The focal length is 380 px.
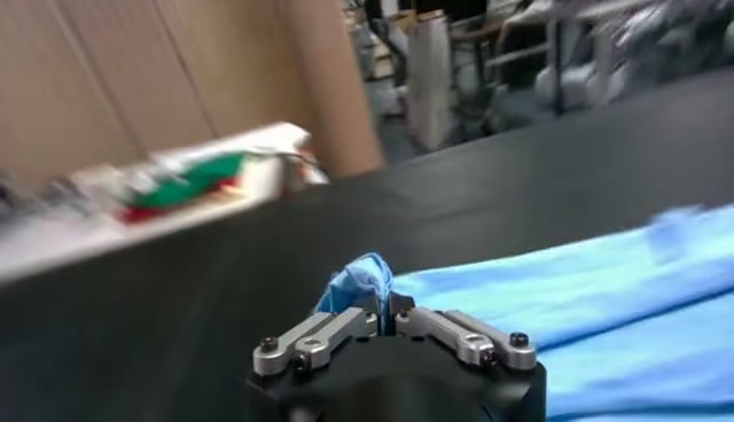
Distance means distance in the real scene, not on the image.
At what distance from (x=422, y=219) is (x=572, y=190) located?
0.17m

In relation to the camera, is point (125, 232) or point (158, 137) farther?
point (158, 137)

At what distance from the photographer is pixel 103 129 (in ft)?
5.77

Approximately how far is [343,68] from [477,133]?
1.25 metres

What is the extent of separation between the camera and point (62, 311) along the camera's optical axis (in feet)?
1.62

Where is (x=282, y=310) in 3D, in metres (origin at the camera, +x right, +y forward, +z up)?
(-0.086, 0.380, -0.099)

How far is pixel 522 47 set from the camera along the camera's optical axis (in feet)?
11.65

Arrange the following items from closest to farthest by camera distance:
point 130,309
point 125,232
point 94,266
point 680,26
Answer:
point 130,309
point 94,266
point 125,232
point 680,26

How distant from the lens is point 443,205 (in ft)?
1.54

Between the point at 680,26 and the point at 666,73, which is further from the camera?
the point at 666,73

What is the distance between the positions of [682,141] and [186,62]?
1.61 metres

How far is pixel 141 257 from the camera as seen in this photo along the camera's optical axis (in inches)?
22.47

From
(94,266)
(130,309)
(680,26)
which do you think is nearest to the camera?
(130,309)

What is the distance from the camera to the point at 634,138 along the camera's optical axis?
49.1cm

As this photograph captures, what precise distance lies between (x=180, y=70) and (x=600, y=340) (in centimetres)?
169.5

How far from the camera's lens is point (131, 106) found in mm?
1715

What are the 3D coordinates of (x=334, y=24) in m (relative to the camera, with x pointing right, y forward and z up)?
(-0.119, 1.343, 0.670)

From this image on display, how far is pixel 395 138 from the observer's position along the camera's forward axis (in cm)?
328.1

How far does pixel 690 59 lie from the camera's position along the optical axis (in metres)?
2.51

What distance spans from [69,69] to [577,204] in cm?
204.3

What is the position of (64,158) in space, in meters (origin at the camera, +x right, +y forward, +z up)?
(-1.391, 1.713, 0.243)

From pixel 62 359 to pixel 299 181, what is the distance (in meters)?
0.84

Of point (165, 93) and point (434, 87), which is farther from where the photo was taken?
point (434, 87)
